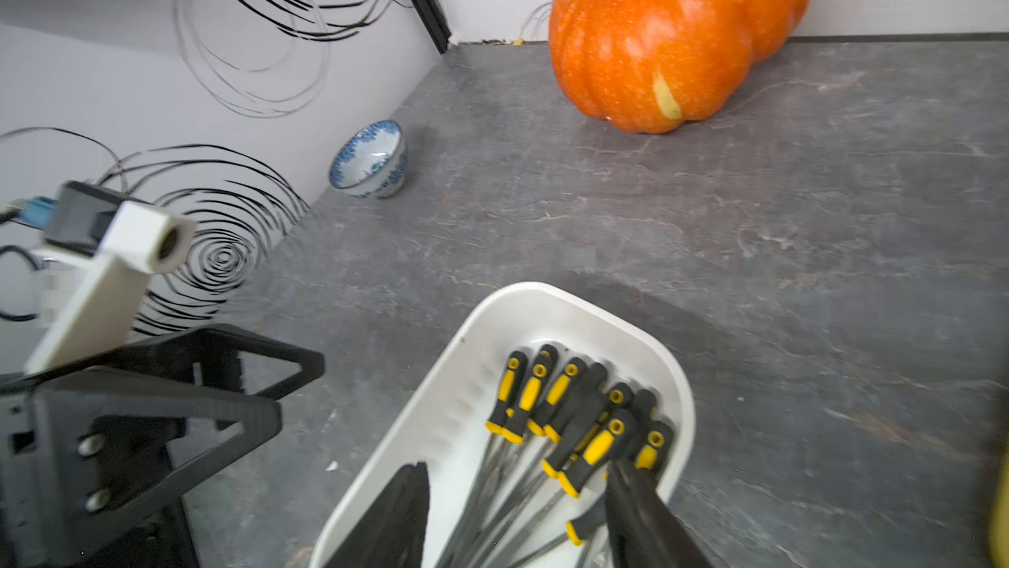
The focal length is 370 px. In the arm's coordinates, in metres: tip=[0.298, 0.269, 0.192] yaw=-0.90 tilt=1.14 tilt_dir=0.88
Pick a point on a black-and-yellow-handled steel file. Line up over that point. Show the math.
Black-and-yellow-handled steel file: at (518, 361)
Going straight down, the gripper lands at: (638, 528)
Error right in the image ≈ -0.074 m
Error up in the image ≈ 0.107 m
Image right, in the arm's axes = (cos(yaw), sin(yaw)) = (cos(-0.90), sin(-0.90)) = (0.622, -0.783)
Image up, in the arm's axes = (-sin(yaw), cos(yaw)) = (0.783, 0.622)
Move = error right × image right + error up × image up = -0.074 × (0.622, -0.783) + 0.107 × (0.783, 0.622) = (0.038, 0.124) m
Target = tip + move = (0.298, 0.269) + (0.038, 0.124) = (0.336, 0.393) m
Length of the move = √(0.038² + 0.124²) = 0.130 m
Lined up before moving (within 0.02 m)? 0.130 ≥ 0.02, so no
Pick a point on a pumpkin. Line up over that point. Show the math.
Pumpkin: at (669, 10)
Going straight down, the gripper lands at: (638, 528)
Error right in the image ≈ 0.098 m
Error up in the image ≈ 0.299 m
Image right, in the arm's axes = (cos(yaw), sin(yaw)) = (cos(-0.90), sin(-0.90)) = (0.622, -0.783)
Image up, in the arm's axes = (-sin(yaw), cos(yaw)) = (0.783, 0.622)
Move = error right × image right + error up × image up = 0.098 × (0.622, -0.783) + 0.299 × (0.783, 0.622) = (0.295, 0.109) m
Target = tip + move = (0.298, 0.269) + (0.295, 0.109) = (0.593, 0.378) m
Length of the move = √(0.295² + 0.109²) = 0.314 m
Lined up before moving (within 0.02 m)? 0.314 ≥ 0.02, so no
